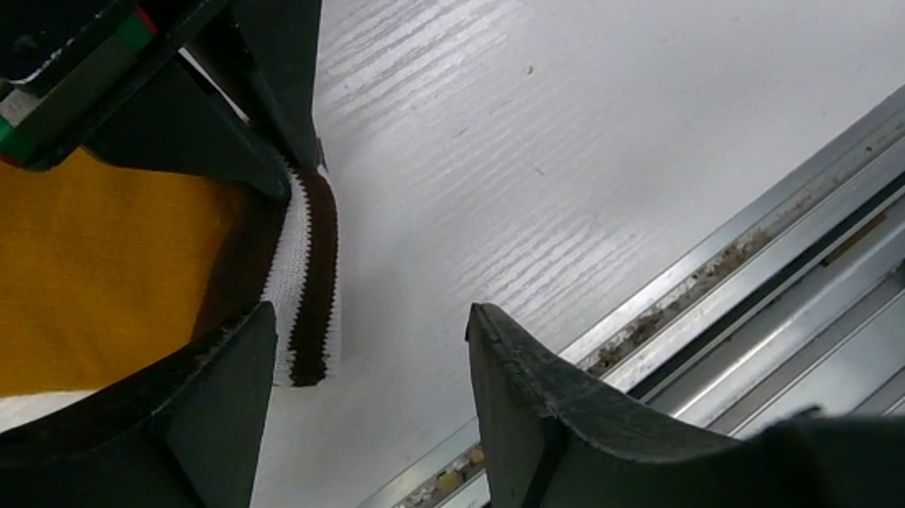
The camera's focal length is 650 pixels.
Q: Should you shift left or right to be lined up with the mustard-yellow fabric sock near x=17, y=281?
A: left
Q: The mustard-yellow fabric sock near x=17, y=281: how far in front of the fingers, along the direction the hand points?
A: 2.6 cm
